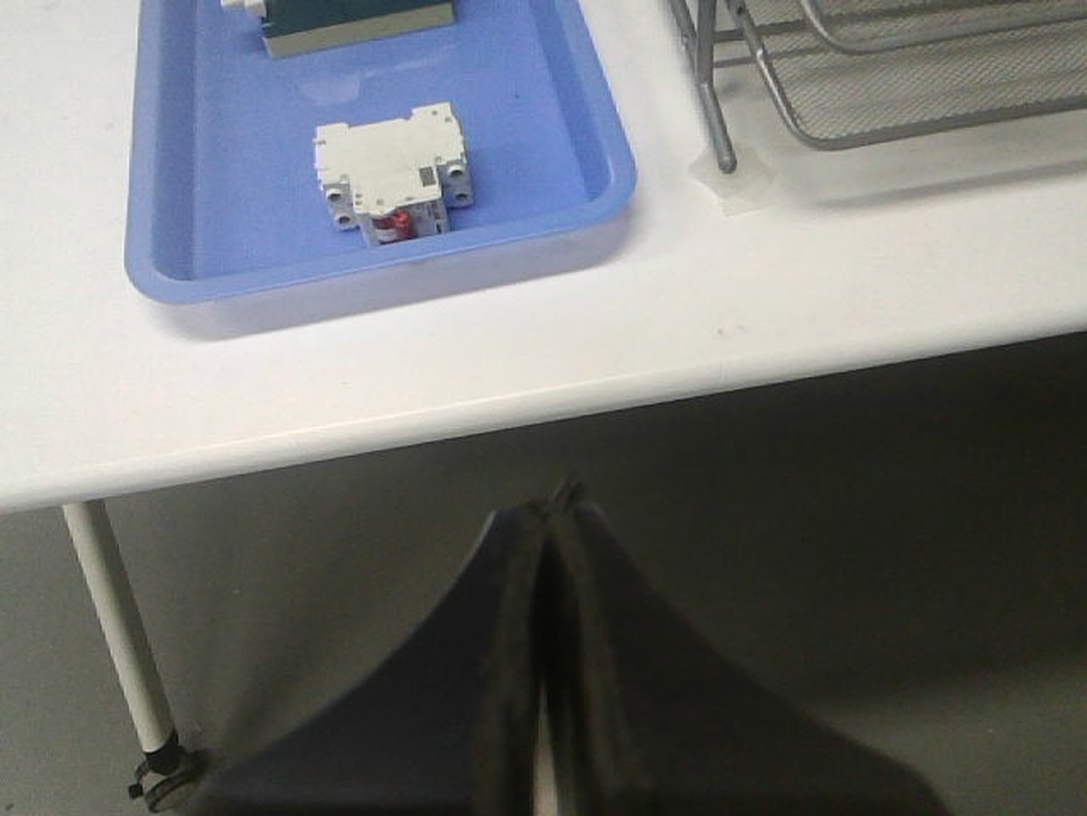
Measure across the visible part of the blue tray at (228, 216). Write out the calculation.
Physical size ≈ 26.6 cm
Opposite edges: (133, 151), (629, 151)
Apparent size = 629 - 133 = 496 px
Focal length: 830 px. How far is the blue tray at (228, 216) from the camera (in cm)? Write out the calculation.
Depth = focal length · physical size / apparent size = 830 · 26.6 / 496 = 44.5 cm
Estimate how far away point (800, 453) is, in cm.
115.7
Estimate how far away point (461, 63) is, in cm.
51.3
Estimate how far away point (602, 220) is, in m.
0.41
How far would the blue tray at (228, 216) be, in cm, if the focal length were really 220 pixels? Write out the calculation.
Depth = focal length · physical size / apparent size = 220 · 26.6 / 496 = 11.8 cm
